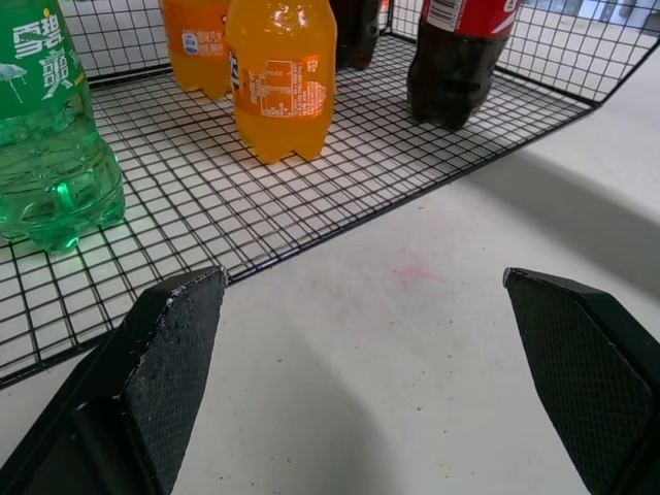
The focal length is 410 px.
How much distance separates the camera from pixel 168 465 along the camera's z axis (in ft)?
0.225

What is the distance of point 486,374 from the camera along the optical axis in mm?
150

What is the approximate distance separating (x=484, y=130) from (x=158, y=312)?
0.947 ft

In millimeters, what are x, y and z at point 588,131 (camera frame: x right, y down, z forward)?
(198, -90, 307)

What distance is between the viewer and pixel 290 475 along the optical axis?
12.1 cm

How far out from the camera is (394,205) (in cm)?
22.4

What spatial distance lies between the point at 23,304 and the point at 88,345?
0.128ft

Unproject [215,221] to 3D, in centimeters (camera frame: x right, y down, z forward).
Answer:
(-5.9, -1.4, 20.8)

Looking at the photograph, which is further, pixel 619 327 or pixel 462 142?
pixel 462 142

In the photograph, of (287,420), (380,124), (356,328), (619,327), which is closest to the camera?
(619,327)

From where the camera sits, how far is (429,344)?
0.523 feet

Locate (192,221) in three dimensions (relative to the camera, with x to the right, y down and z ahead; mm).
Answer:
(-70, -14, 207)

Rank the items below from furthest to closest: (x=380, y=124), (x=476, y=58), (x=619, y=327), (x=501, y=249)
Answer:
(x=380, y=124), (x=476, y=58), (x=501, y=249), (x=619, y=327)

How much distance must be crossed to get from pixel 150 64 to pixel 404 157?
0.251 meters

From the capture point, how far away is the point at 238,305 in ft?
0.551

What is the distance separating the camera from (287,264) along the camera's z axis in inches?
7.37

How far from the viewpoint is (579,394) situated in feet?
0.239

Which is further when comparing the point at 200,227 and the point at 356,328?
the point at 200,227

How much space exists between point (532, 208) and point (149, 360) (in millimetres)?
225

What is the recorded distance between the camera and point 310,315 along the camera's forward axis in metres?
0.166

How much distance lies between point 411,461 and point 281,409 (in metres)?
0.045

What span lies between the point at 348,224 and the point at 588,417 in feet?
0.495

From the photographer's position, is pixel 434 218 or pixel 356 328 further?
pixel 434 218
